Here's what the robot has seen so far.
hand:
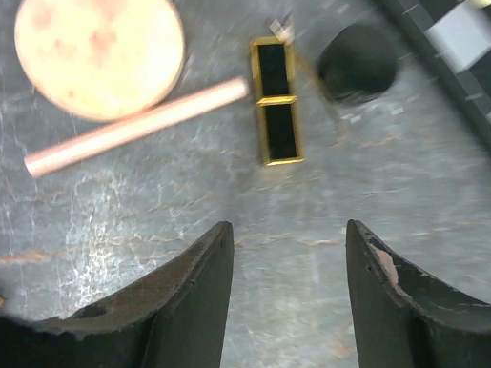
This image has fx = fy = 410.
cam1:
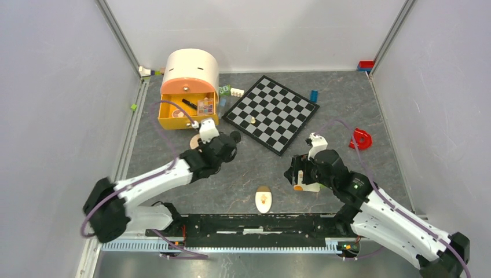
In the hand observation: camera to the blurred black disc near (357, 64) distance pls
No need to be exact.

9 inches

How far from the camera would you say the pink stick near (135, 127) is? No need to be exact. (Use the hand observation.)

10 inches

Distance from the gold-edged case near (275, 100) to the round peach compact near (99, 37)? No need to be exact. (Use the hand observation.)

4 inches

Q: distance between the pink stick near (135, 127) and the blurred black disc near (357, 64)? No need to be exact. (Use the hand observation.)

5 inches

